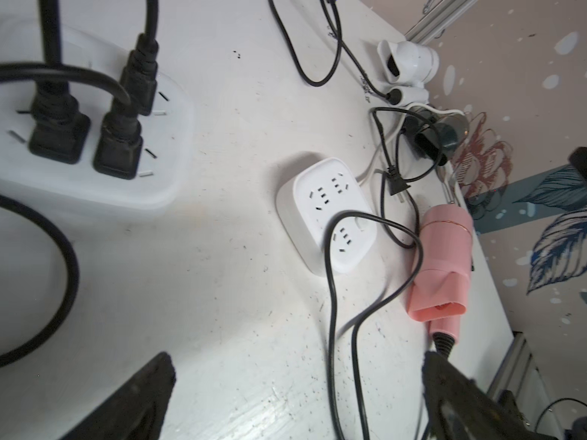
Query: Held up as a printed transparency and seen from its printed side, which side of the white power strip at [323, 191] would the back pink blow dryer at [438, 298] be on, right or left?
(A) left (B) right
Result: (B)
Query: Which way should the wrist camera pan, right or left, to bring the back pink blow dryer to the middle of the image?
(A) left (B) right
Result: (B)
